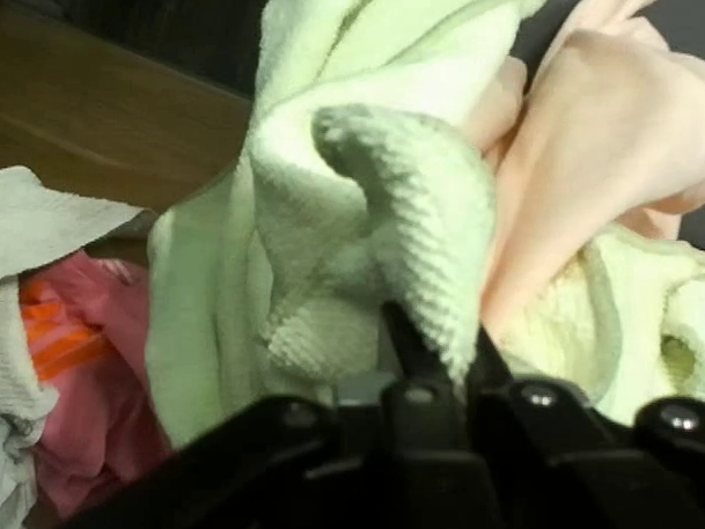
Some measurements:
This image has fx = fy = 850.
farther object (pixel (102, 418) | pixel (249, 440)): pixel (102, 418)
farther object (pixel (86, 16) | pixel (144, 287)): pixel (86, 16)
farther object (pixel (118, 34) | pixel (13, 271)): pixel (118, 34)
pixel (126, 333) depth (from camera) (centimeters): 55.0
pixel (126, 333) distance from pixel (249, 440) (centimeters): 45.7
